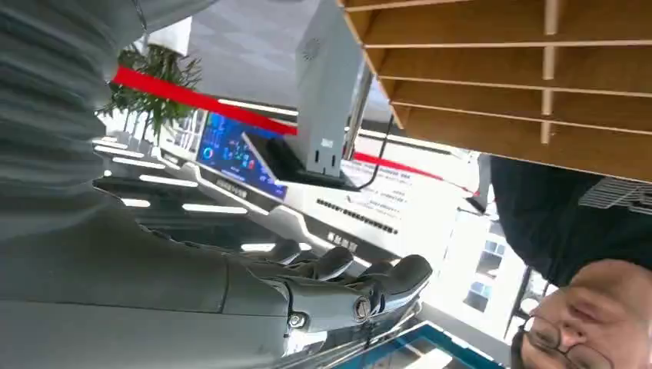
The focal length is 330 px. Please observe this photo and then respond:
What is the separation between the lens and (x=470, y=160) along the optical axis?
5.87 m

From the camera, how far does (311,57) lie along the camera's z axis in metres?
1.34

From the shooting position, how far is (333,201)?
6.73 m

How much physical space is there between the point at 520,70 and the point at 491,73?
0.01 metres

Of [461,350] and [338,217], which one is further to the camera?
[338,217]

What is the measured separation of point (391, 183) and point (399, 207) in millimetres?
454

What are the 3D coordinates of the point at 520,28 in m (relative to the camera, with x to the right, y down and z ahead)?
(0.088, -0.072, 0.149)

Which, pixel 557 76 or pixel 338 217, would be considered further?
pixel 338 217

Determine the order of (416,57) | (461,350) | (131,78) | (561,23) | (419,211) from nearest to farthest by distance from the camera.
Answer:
(561,23)
(416,57)
(131,78)
(461,350)
(419,211)

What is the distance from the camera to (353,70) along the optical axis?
4.449 ft

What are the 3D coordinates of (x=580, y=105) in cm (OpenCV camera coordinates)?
(13.2, -4.2, 17.1)

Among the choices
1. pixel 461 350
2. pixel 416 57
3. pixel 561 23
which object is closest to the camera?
pixel 561 23

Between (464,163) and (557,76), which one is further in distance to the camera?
(464,163)

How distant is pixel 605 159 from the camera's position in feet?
0.60

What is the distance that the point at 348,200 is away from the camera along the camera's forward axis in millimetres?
6515

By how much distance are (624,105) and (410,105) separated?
11.4cm

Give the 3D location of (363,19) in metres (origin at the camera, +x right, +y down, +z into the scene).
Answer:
(0.021, -0.098, 0.194)

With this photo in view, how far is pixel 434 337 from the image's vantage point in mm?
4094

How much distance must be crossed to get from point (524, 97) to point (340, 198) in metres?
6.45

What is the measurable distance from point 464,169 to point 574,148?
6150 mm

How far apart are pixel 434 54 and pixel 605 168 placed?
4.54 inches

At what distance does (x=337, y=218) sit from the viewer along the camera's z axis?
6.63 m

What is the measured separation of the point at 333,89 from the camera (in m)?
1.32
